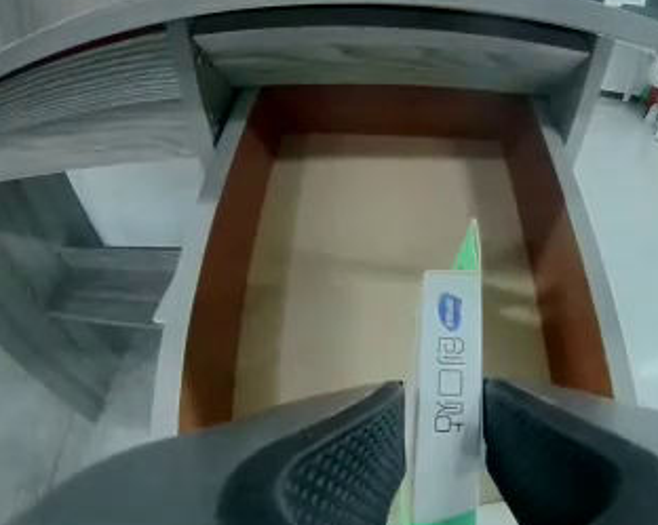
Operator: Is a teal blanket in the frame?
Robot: No
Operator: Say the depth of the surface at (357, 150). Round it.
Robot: 23 centimetres
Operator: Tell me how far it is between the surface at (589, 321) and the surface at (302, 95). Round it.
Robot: 23 centimetres
